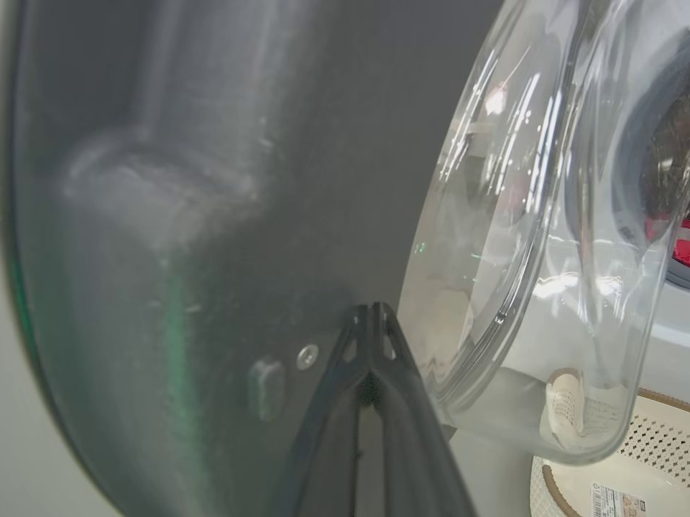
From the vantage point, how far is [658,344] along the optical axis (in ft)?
1.420

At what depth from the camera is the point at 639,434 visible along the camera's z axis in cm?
47.7

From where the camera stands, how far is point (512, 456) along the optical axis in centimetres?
50.6

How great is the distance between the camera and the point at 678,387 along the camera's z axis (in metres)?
0.448

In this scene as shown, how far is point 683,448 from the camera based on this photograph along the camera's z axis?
44.6cm

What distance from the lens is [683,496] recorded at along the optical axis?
0.437 m

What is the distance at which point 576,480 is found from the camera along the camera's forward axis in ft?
1.561

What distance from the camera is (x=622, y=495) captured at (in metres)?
0.454
